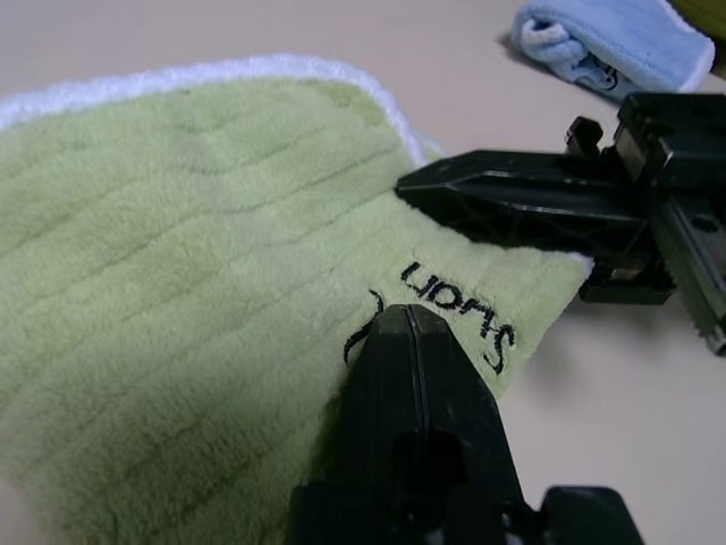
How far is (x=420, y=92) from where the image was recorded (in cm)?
27.7

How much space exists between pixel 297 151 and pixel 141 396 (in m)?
0.107

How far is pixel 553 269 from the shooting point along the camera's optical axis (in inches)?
5.65

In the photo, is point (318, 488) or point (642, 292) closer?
point (318, 488)

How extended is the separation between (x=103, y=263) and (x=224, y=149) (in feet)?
0.196

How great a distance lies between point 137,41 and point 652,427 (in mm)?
293

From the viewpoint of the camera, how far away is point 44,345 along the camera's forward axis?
0.120 m

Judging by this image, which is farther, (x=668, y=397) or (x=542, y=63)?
(x=542, y=63)

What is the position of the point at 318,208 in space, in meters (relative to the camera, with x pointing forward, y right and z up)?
(0.173, -0.016, 0.028)

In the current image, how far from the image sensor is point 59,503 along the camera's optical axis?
10.2cm

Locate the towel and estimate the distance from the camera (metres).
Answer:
(204, 260), 0.140 metres

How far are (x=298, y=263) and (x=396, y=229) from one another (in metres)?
0.046

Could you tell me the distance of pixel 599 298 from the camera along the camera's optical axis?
0.162 meters

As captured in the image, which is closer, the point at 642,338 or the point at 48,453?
the point at 48,453

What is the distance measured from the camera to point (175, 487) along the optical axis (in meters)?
0.108

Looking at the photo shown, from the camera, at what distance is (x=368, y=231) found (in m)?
0.177

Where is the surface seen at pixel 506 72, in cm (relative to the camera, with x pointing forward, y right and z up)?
(33.4, 11.0, 15.7)

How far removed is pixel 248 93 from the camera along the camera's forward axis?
0.592 ft
